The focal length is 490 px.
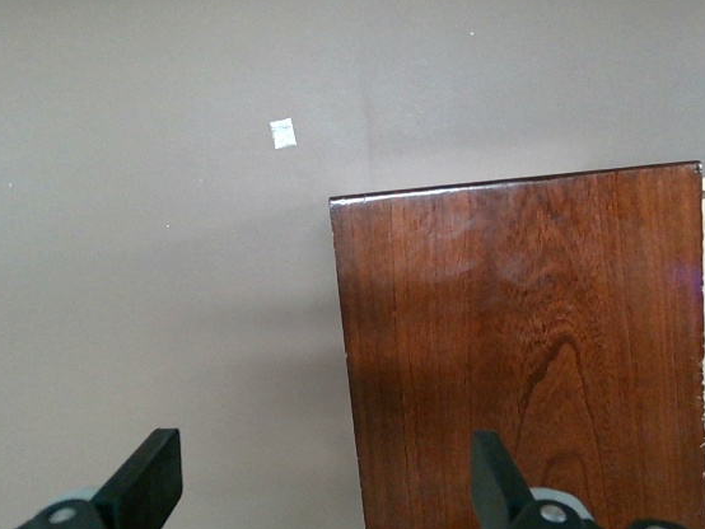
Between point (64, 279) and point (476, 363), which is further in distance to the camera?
point (64, 279)

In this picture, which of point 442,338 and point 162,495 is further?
point 442,338

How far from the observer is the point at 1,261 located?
56.7 centimetres

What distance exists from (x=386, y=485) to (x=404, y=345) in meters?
0.108

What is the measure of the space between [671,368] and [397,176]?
0.313m

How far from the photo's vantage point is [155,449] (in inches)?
5.43

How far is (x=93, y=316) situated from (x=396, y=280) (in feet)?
1.324

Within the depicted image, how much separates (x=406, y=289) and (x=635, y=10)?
419mm

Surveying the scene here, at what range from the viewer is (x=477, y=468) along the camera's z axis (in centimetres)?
14.1

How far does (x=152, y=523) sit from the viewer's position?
0.133 m

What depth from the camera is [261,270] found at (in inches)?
22.02

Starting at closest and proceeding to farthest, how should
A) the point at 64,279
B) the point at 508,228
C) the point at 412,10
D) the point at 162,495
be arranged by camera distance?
the point at 162,495 < the point at 508,228 < the point at 412,10 < the point at 64,279

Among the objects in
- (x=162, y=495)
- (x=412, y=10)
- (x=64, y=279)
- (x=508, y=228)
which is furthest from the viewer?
(x=64, y=279)

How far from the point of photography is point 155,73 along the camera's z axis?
53.2cm

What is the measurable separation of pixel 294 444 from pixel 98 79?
46.8cm

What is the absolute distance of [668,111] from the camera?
0.521m

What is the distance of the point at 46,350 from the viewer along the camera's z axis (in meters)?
0.580

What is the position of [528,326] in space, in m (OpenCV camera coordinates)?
(0.125, 0.044, 0.348)

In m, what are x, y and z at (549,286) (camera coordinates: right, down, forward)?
(0.138, 0.016, 0.344)

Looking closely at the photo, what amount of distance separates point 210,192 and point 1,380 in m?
0.340

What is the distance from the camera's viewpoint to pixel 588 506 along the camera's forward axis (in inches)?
14.40

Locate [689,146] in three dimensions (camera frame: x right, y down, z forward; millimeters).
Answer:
(367, -128, 526)

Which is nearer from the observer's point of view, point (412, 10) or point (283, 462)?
point (412, 10)
